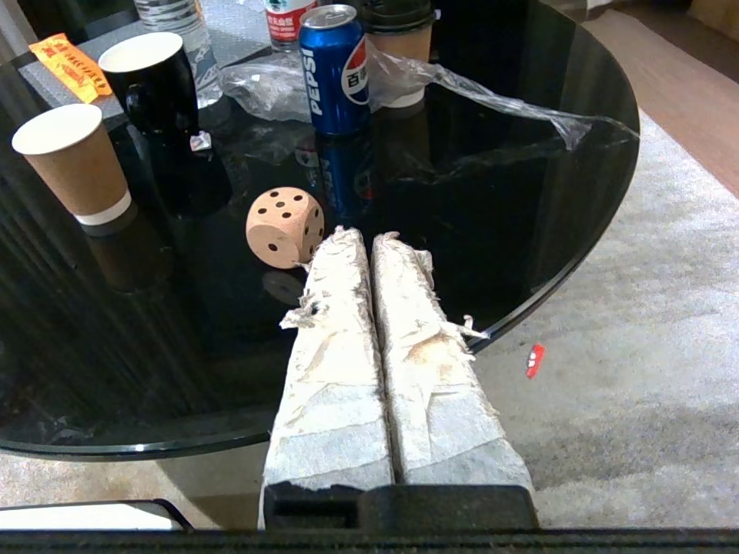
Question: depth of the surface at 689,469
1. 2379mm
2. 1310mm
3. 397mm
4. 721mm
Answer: 4

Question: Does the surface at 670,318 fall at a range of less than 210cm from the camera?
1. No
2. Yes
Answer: 2

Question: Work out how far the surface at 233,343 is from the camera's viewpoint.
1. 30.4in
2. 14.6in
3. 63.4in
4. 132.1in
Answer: 2

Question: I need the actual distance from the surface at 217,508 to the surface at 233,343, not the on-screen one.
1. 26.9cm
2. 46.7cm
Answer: 2

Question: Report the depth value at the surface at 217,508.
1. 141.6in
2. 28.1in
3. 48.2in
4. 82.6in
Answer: 2

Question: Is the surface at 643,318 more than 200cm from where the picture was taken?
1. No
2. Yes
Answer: 1

